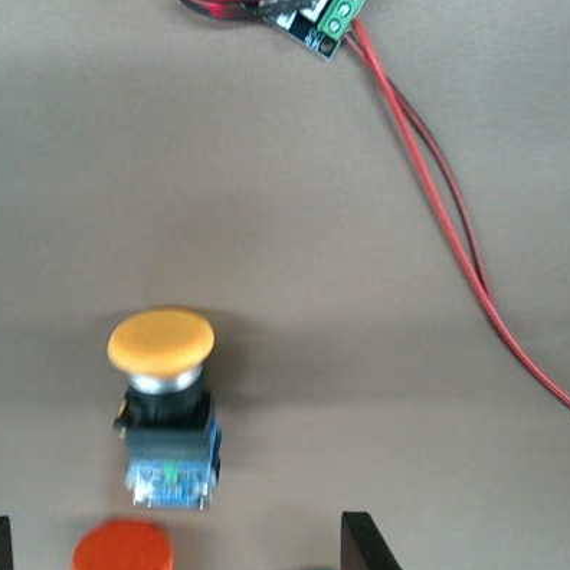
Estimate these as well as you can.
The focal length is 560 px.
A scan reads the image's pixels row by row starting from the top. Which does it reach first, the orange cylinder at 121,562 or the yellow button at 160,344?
The yellow button.
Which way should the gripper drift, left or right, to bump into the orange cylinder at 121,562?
Left.
